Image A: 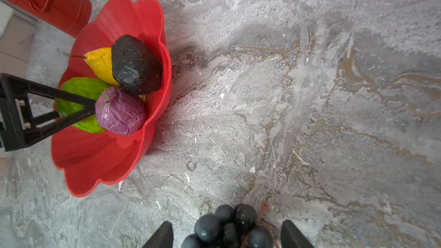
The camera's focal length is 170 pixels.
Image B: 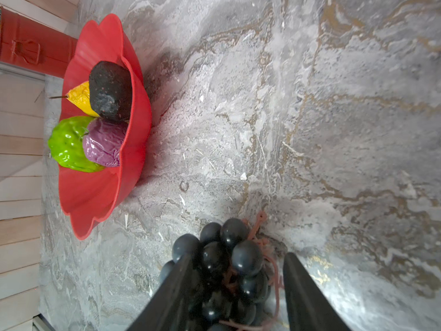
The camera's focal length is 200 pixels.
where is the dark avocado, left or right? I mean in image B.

Left.

